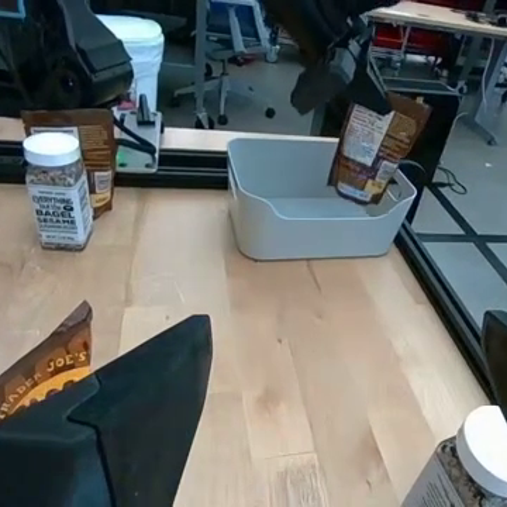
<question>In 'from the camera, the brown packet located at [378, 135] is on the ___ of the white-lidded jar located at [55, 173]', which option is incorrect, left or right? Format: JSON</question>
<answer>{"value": "left"}</answer>
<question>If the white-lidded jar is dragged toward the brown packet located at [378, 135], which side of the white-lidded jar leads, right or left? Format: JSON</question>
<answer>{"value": "right"}</answer>
